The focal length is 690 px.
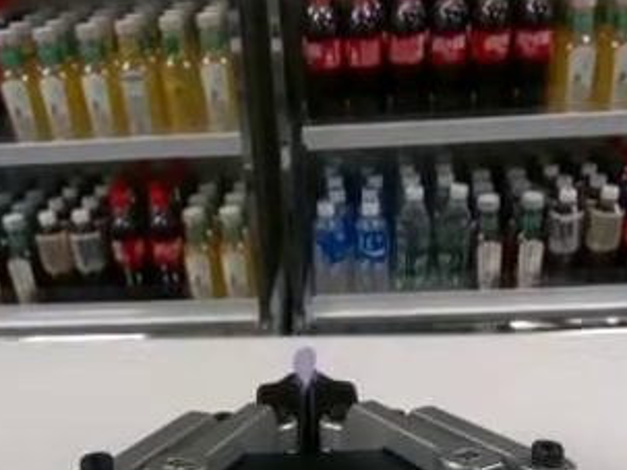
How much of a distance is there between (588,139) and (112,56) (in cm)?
94.1

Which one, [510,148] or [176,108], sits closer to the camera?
[176,108]

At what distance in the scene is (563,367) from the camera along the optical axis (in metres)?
0.416

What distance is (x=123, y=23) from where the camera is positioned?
47.70 inches

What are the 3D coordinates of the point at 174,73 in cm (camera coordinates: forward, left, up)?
(122.9, 24.3, 28.0)

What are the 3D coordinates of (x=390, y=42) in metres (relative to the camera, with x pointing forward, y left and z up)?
(1.189, -0.130, 0.324)

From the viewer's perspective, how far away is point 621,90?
117.8 cm

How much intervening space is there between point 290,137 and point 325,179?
0.262m

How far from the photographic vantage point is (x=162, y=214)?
130.5 centimetres

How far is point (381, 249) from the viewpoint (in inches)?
50.94

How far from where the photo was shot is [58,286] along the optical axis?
138.6 centimetres

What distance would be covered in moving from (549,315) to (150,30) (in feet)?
2.902

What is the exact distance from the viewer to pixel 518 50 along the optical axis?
3.858 ft

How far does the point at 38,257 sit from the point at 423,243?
29.92 inches

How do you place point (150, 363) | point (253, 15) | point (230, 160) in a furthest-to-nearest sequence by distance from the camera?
point (230, 160) > point (253, 15) > point (150, 363)

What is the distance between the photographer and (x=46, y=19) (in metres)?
1.311

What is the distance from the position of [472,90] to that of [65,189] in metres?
0.838

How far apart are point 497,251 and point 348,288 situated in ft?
0.950

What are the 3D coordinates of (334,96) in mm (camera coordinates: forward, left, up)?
(1224, -36, 240)

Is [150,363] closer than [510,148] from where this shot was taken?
Yes

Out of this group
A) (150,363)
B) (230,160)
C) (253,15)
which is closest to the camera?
(150,363)

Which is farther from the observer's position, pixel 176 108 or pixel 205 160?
pixel 205 160

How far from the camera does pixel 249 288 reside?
52.69 inches
